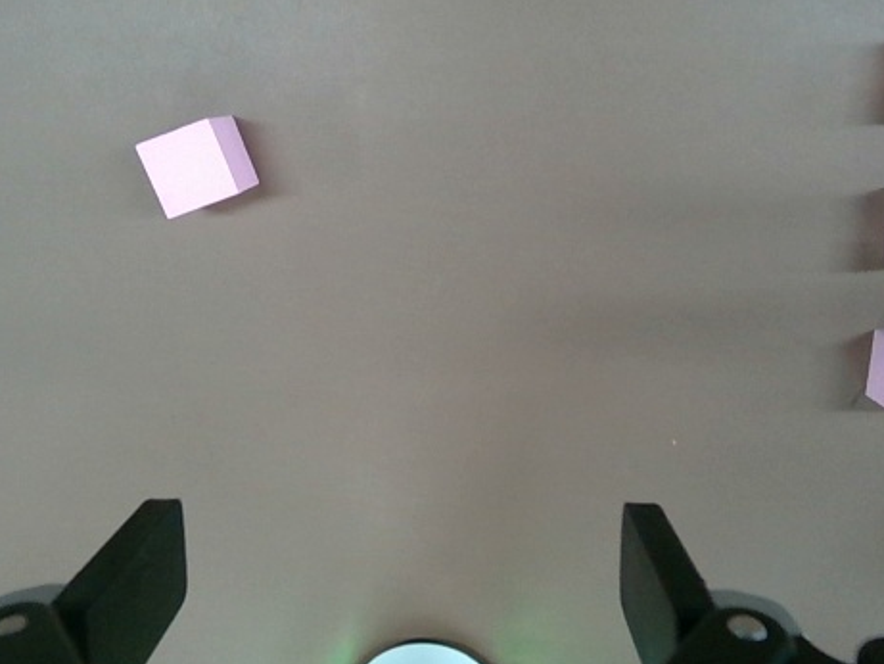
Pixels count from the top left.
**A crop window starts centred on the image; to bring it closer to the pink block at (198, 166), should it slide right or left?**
left

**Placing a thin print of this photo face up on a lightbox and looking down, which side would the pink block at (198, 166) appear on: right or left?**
left

